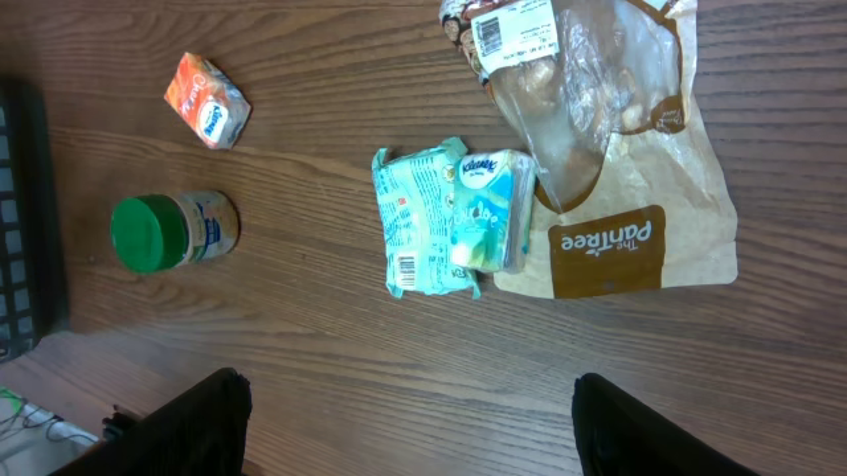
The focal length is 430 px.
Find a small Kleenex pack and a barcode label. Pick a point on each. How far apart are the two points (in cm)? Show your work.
Small Kleenex pack: at (489, 210), depth: about 26.3 cm
Barcode label: at (514, 31), depth: about 25.8 cm
Gap across the image: about 10.9 cm
Depth gap = 26.3 - 25.8 = 0.5 cm
Total distance = sqrt(gap across the image^2 + depth gap^2) = sqrt(10.9^2 + 0.5^2) = 10.9 cm
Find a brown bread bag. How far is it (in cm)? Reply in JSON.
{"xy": [622, 172], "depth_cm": 25.9}
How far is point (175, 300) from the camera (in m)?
0.483
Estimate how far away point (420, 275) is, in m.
0.332
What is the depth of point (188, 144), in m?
0.434
